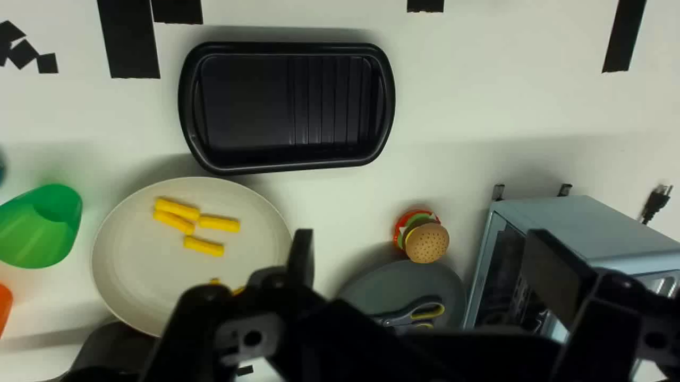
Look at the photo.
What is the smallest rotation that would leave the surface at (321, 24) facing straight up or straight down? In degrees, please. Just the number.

0

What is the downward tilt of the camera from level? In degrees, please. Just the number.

61

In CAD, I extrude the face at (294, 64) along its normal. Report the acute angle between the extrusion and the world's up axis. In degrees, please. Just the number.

2

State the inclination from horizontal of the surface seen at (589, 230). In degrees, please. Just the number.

89

